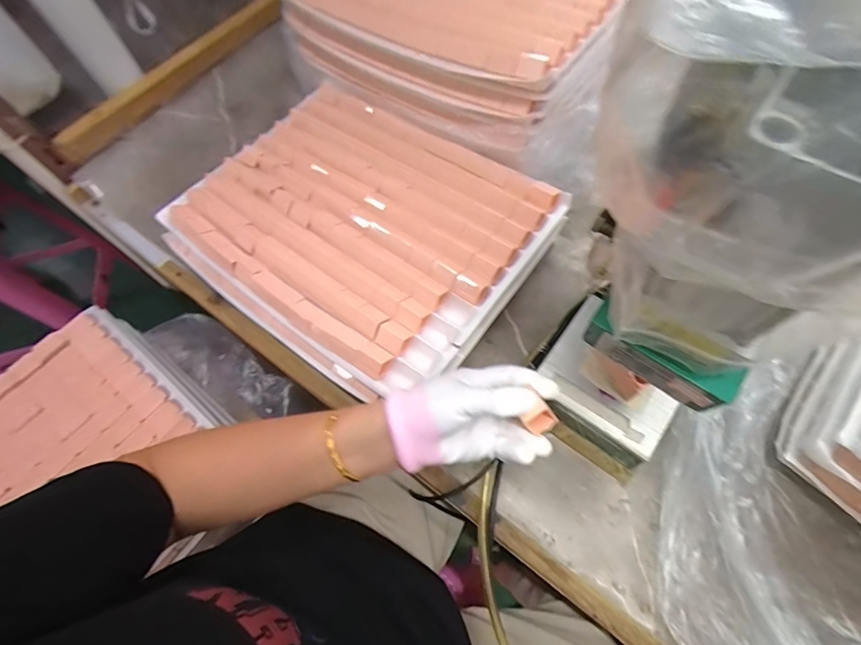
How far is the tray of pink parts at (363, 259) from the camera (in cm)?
50.6
